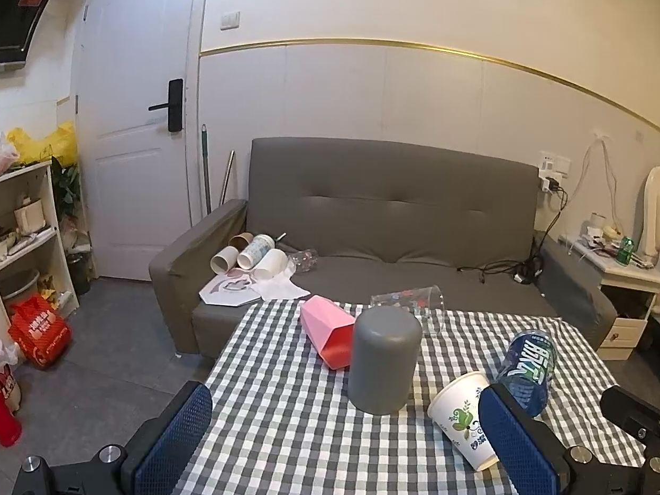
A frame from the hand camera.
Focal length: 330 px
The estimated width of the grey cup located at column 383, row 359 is 6.5 cm.
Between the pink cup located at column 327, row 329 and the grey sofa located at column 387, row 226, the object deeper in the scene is the grey sofa.
